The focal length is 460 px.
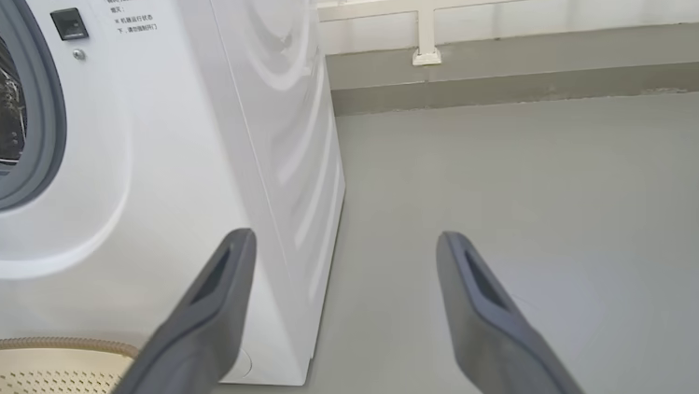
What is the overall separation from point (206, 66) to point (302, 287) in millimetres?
300

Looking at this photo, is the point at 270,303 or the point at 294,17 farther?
the point at 294,17

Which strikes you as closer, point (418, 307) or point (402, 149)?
point (418, 307)

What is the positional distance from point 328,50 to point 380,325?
0.760 metres

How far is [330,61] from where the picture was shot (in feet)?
3.686

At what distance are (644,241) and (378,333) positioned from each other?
0.399 metres

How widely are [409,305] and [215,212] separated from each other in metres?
0.338

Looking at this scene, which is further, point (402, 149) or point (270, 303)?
point (402, 149)

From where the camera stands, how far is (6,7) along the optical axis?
300 mm

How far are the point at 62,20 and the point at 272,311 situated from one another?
0.307m

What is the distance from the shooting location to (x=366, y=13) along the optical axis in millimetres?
976

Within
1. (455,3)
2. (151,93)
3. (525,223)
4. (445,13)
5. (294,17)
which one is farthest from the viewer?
(445,13)

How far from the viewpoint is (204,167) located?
0.350 m

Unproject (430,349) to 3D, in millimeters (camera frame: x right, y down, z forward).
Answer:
(98, 184, 566)

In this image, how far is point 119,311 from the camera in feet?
1.562

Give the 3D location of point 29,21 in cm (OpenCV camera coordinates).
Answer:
(-23.4, -12.8, 31.0)

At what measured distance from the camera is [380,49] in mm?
1119

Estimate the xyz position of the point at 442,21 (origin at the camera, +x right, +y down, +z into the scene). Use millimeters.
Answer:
(234, -440, 1120)

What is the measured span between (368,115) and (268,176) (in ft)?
2.133

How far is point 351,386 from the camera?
54.0 cm

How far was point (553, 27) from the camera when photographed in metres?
1.120

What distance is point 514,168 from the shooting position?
2.706ft

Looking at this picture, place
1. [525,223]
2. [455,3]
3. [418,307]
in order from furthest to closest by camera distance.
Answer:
[455,3], [525,223], [418,307]
